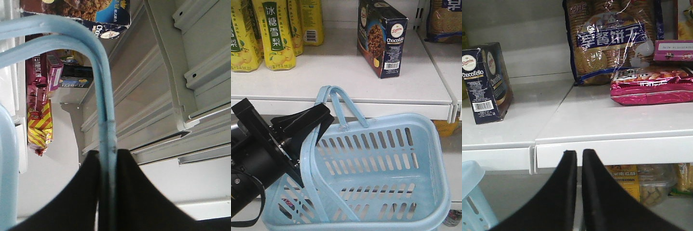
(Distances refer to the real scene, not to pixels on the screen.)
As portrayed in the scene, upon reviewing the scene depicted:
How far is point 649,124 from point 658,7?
1.035 feet

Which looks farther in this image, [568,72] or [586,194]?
[568,72]

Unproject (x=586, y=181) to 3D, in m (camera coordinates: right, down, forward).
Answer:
(0.003, 0.026, 0.093)

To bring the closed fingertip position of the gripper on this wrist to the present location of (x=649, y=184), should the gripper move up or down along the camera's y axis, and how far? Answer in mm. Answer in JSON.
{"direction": "down", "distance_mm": 124}

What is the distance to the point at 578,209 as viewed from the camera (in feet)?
1.997

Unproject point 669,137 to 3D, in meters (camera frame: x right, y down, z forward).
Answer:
(0.100, 0.024, 0.260)

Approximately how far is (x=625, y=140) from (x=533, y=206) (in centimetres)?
21.0

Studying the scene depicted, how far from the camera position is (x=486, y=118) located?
1.291 ft

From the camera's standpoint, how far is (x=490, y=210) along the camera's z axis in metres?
0.295

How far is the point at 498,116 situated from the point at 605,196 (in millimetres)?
349

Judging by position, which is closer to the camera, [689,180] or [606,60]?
[606,60]

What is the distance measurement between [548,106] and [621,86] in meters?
0.152

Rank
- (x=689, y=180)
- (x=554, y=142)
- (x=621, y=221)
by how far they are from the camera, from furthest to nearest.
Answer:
(x=689, y=180) → (x=554, y=142) → (x=621, y=221)

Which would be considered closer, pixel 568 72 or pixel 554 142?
pixel 554 142

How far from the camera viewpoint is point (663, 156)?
261mm

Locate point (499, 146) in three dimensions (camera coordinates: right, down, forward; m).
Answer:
(-0.104, 0.041, 0.321)

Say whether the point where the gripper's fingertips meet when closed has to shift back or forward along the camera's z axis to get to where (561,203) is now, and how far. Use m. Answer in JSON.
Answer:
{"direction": "back", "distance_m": 0.049}

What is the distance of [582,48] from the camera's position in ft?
1.637

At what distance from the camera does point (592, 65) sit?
49.9cm

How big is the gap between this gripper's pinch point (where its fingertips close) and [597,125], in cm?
19.1

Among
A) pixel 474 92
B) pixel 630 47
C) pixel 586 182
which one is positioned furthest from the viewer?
pixel 630 47

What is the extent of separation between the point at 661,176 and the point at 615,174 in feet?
0.333

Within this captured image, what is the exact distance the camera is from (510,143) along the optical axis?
12.53 inches

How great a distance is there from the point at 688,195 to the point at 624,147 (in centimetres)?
41.3

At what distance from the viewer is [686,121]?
28.3 centimetres

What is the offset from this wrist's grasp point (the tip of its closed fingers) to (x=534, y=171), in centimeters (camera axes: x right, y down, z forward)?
(-5.4, 4.3, 18.0)

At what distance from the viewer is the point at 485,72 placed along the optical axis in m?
0.369
